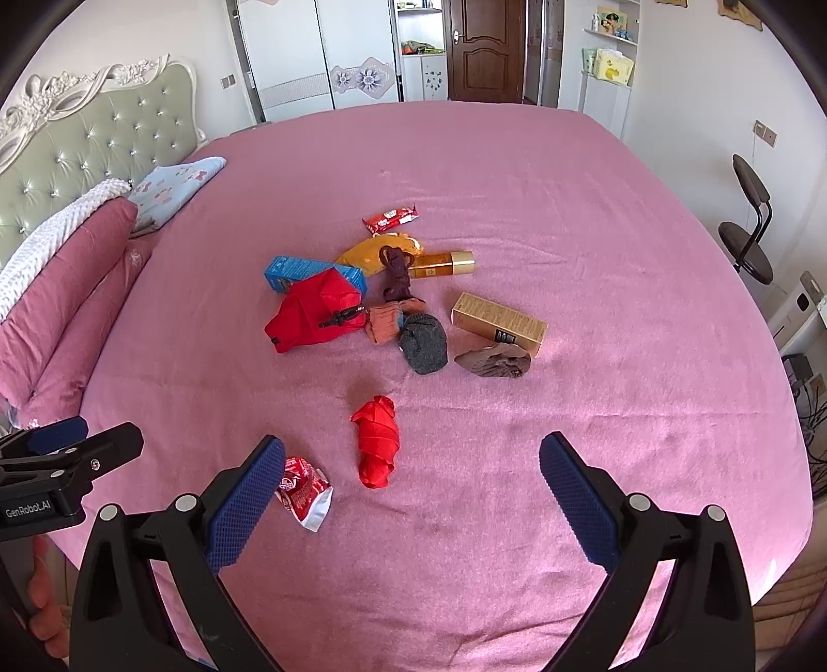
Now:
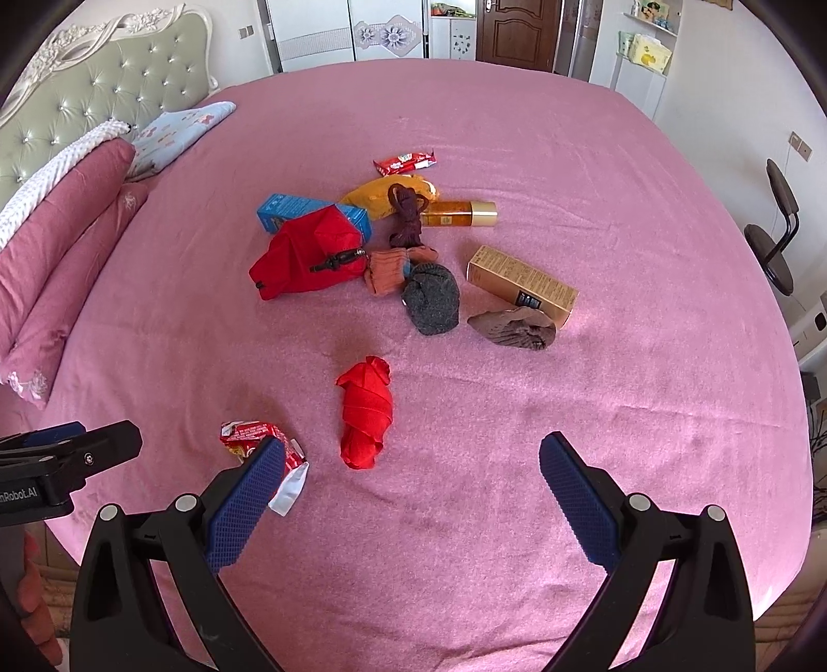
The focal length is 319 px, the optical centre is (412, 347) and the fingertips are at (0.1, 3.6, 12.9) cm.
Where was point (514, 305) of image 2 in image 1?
[493, 342]
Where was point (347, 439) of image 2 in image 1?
[364, 464]
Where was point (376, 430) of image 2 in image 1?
[387, 454]
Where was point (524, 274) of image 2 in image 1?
[499, 314]
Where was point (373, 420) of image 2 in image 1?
[384, 446]
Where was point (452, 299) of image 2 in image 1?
[440, 342]
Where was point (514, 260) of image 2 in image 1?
[490, 303]
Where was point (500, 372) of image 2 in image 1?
[485, 399]
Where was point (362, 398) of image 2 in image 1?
[374, 429]
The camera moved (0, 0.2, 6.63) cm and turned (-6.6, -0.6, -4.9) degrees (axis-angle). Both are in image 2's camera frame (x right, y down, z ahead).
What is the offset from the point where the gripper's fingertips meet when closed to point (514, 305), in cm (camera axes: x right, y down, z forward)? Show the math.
Same point in image 1: (493, 342)
Lens distortion: too large to triangulate
Estimated depth ≈ 34.4 cm
Right of the camera ≈ 11.5 cm
Down from the camera ≈ -4.7 cm
Offset = (right, down, depth) - fingertips = (11.5, -4.7, 34.4) - (0.1, 3.6, 12.9) = (11.4, -8.3, 21.5) cm
Between the fingers? no
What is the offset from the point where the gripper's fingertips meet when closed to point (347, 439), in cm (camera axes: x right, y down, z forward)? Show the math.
Same point in image 1: (364, 464)
Lens distortion: too large to triangulate
Estimated depth ≈ 26.2 cm
Right of the camera ≈ -5.6 cm
Down from the camera ≈ 7.9 cm
Offset = (right, down, depth) - fingertips = (-5.6, 7.9, 26.2) - (0.1, 3.6, 12.9) = (-5.7, 4.3, 13.3) cm
Between the fingers? no
